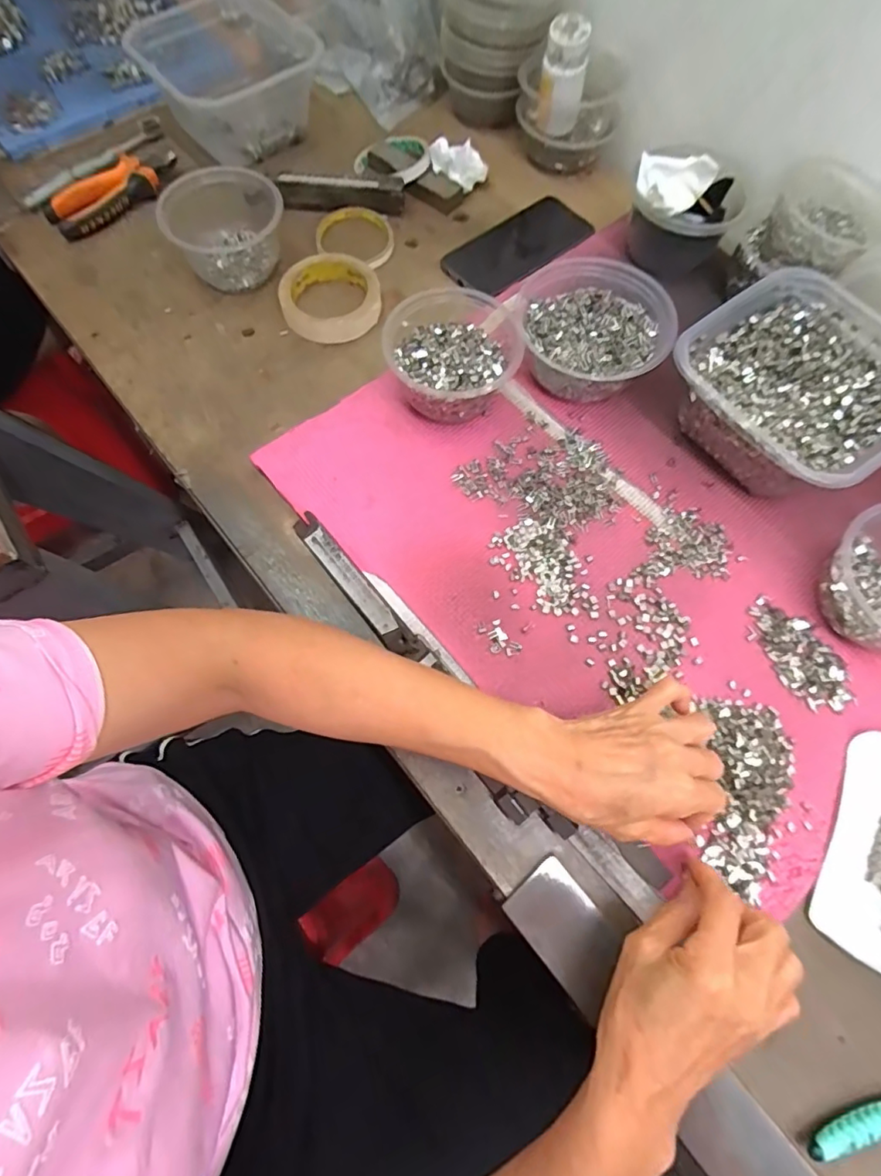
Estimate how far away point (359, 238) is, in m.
0.57
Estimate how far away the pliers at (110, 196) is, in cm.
58.4
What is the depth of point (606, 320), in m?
0.46
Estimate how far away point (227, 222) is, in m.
0.51
